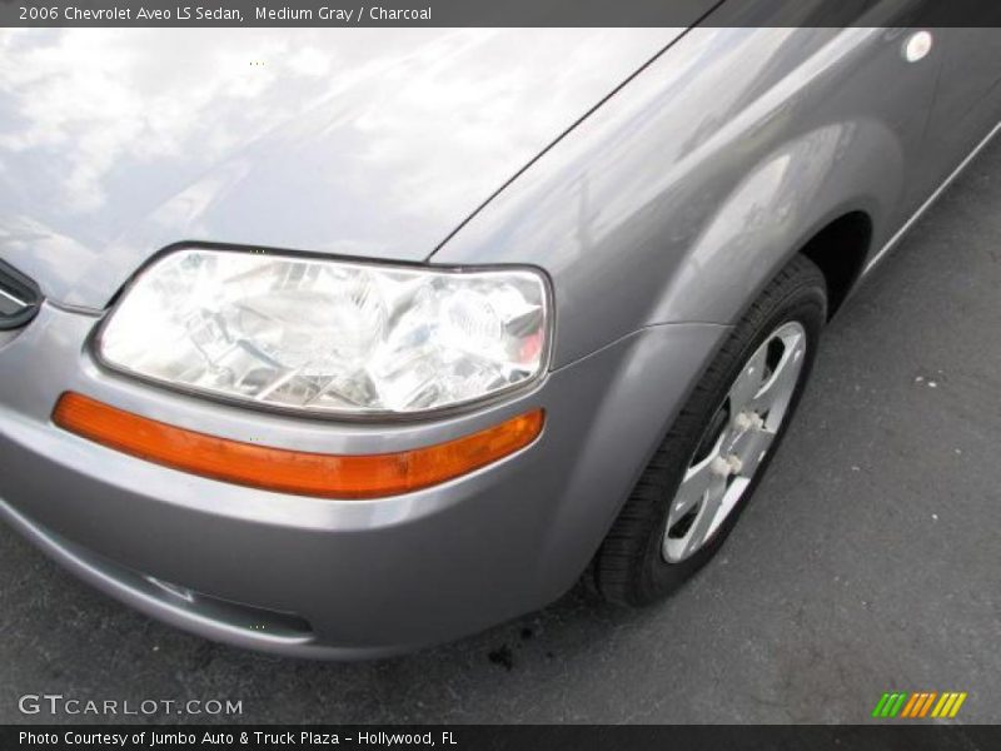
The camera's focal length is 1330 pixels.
the clear headlight lens at pixel (328, 332) distance from viewpoint - 1.33 m
closest between the black tire at pixel (666, 468) and the headlight chrome trim at pixel (333, 413) - the headlight chrome trim
Euclidean distance the clear headlight lens at pixel (328, 332) to pixel (142, 399) - 0.20 m
sensor-to-front wheel at pixel (717, 443) distance - 1.71 m
direct distance the black tire at pixel (666, 468)–the amber turn signal lens at pixel (293, 461) - 0.45 m
the amber turn signal lens at pixel (293, 461) range from camera - 1.31 m
